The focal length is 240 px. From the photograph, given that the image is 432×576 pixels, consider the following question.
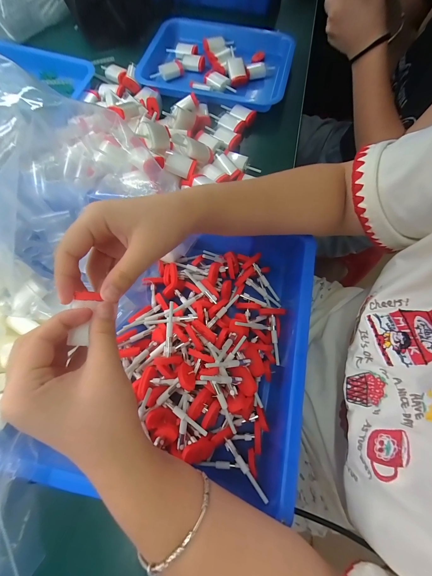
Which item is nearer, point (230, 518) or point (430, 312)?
point (230, 518)

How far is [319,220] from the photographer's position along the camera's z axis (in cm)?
25.6

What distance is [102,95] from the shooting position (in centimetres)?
44.1

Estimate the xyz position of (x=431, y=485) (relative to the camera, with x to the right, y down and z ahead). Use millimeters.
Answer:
(141, 130, 156)

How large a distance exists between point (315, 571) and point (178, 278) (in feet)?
0.92

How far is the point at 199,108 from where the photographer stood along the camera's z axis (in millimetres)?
433

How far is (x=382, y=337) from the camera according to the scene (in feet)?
0.74

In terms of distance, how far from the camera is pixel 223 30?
1.595 ft

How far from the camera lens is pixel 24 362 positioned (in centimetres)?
14.3

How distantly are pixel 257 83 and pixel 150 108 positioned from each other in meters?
0.23

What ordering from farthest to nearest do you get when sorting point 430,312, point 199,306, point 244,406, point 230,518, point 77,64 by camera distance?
point 77,64
point 199,306
point 244,406
point 430,312
point 230,518

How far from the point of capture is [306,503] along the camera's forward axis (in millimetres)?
362

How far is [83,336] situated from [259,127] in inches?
18.13

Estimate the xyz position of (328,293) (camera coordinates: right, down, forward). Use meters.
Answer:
(0.221, 0.011, 0.470)

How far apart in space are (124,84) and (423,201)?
1.785 feet

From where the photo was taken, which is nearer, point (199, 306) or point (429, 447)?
point (429, 447)

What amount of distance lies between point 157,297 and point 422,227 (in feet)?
0.93

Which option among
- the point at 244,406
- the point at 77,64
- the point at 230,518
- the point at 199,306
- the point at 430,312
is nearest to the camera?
the point at 230,518

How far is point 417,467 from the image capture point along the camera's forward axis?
167 mm

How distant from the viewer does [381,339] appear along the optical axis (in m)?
0.23

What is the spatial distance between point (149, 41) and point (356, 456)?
0.80 m

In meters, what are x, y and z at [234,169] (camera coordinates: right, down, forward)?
(0.029, -0.187, 0.377)

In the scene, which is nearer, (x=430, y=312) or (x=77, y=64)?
(x=430, y=312)
